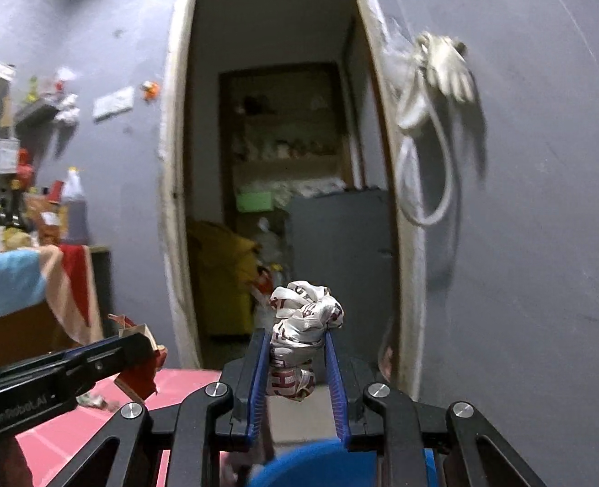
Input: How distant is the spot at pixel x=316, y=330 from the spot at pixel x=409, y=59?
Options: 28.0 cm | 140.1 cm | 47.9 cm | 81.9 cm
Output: 81.9 cm
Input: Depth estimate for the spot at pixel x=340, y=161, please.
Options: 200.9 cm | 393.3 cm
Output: 200.9 cm
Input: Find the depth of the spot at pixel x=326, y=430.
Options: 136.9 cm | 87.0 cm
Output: 87.0 cm
